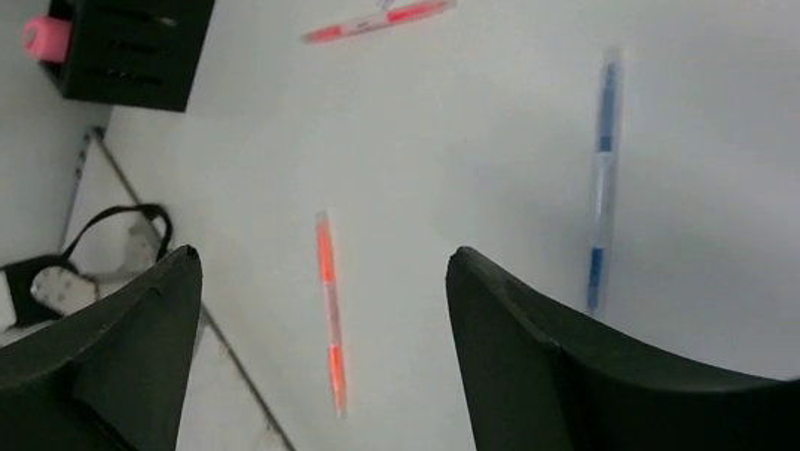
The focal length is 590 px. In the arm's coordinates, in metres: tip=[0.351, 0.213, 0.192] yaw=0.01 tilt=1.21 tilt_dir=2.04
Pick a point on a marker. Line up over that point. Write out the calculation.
Marker: pixel (424, 9)
Spot straight below the gripper: (647, 254)
Error right in the image ≈ -0.125 m
Error up in the image ≈ 0.161 m
Image right, in the arm's axes = (cos(yaw), sin(yaw)) = (cos(0.01), sin(0.01)) = (1.000, 0.010)
Image up, in the arm's axes = (-sin(yaw), cos(yaw)) = (-0.010, 1.000)
Move = error right × image right + error up × image up = -0.125 × (1.000, 0.010) + 0.161 × (-0.010, 1.000) = (-0.127, 0.160) m
Target = tip + move = (0.351, 0.213) + (-0.127, 0.160) = (0.224, 0.373) m
Length of the move = √((-0.127)² + 0.160²) = 0.204 m
Lined up already (within 0.02 m)? 0.204 ≥ 0.02, so no
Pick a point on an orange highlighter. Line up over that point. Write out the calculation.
Orange highlighter: pixel (326, 244)
Spot straight below the gripper: (647, 254)
Error right in the image ≈ -0.234 m
Error up in the image ≈ 0.008 m
Image right, in the arm's axes = (cos(yaw), sin(yaw)) = (cos(0.01), sin(0.01)) = (1.000, 0.010)
Image up, in the arm's axes = (-sin(yaw), cos(yaw)) = (-0.010, 1.000)
Move = error right × image right + error up × image up = -0.234 × (1.000, 0.010) + 0.008 × (-0.010, 1.000) = (-0.234, 0.006) m
Target = tip + move = (0.351, 0.213) + (-0.234, 0.006) = (0.117, 0.219) m
Length of the move = √((-0.234)² + 0.006²) = 0.234 m
Lined up already (within 0.02 m)? 0.234 ≥ 0.02, so no
